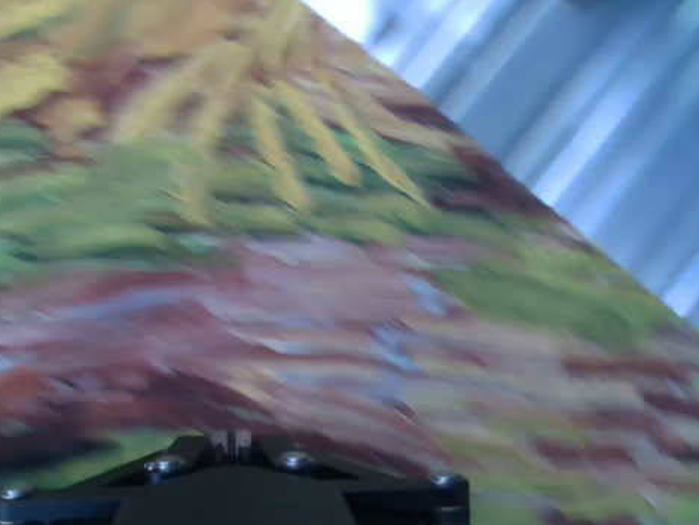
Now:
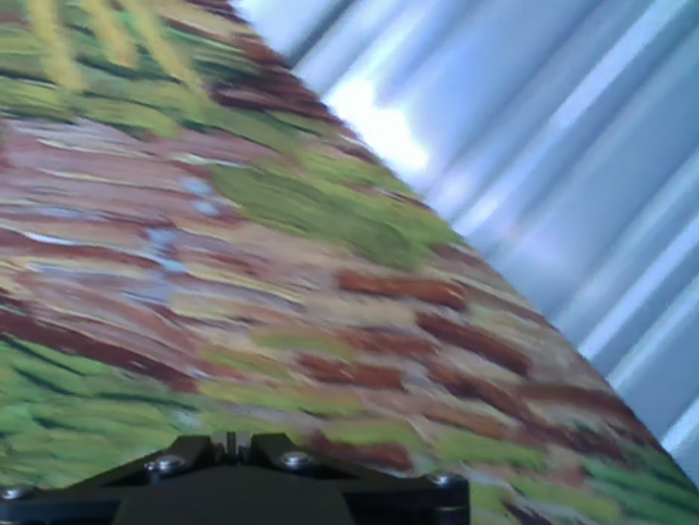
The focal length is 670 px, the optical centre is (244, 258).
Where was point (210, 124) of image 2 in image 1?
[433, 230]
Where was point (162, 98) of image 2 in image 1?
[387, 210]
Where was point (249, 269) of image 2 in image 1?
[479, 363]
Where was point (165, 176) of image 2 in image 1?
[394, 281]
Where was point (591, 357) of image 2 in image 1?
out of view
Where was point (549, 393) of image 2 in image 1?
out of view
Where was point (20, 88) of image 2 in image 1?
[254, 213]
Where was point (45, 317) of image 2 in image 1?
[290, 421]
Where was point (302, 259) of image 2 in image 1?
[529, 350]
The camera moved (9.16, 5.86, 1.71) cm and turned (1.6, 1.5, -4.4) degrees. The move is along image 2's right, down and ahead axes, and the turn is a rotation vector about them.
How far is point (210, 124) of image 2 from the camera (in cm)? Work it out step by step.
In image 1: (433, 230)
Lens distortion: small
With the camera's turn undone = (433, 230) rotated by (-1.6, -1.5, 4.4) degrees = (415, 263)
Disparity in x = 415 - 210 = 205 px
Pixels from centre = 415 - 244 = 171 px
Depth = (focal length · move right - pixels from centre · move ahead) / disparity = (670 · 9.16 - 171 · 1.71) / 205 = (6137.2 - 292.41) / 205 = 5844.79 / 205 = 28.5 cm
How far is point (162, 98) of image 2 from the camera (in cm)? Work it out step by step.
In image 1: (387, 210)
Lens distortion: small
With the camera's turn undone = (387, 210) rotated by (-1.6, -1.5, 4.4) degrees = (371, 239)
Disparity in x = 371 - 162 = 209 px
Pixels from centre = 371 - 244 = 127 px
Depth = (focal length · move right - pixels from centre · move ahead) / disparity = (670 · 9.16 - 127 · 1.71) / 209 = (6137.2 - 217.17) / 209 = 5920.03 / 209 = 28.3 cm
